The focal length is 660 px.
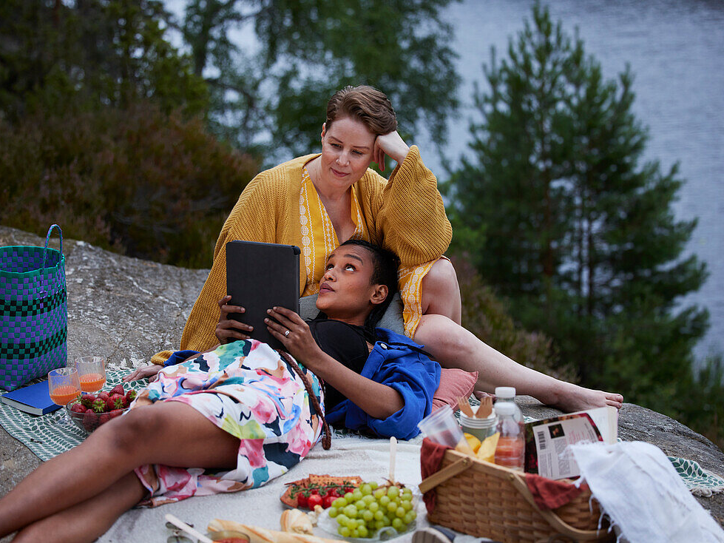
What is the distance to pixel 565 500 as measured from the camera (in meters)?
1.77

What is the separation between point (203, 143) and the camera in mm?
6901

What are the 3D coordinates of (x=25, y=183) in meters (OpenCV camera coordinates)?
(-2.81, -0.73, 5.60)

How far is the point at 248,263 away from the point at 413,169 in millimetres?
986

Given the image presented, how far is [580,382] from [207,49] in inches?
287

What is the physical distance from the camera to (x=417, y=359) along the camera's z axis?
9.25ft

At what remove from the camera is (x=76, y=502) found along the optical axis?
1904 mm

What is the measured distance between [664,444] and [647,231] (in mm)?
5949

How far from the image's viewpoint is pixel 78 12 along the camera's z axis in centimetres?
813

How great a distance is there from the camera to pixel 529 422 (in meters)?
1.99

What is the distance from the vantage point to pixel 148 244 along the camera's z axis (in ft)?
20.1

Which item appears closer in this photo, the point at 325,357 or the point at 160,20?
the point at 325,357

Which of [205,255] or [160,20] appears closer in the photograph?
[205,255]

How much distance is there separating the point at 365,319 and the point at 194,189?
413cm

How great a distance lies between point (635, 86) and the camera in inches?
439

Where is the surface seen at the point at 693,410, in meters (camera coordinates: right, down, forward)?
(4.01, 1.69, 7.91)

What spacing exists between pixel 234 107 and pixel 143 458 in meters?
9.58

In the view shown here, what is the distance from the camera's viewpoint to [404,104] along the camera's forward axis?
10876 millimetres

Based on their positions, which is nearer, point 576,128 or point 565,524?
point 565,524

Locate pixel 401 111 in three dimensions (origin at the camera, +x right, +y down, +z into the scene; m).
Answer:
(0.66, -2.63, 10.88)

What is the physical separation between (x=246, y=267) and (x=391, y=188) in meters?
0.96

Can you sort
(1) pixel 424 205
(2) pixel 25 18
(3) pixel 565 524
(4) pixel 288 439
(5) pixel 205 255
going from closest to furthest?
(3) pixel 565 524
(4) pixel 288 439
(1) pixel 424 205
(5) pixel 205 255
(2) pixel 25 18

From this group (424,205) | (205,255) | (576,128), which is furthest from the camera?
(576,128)
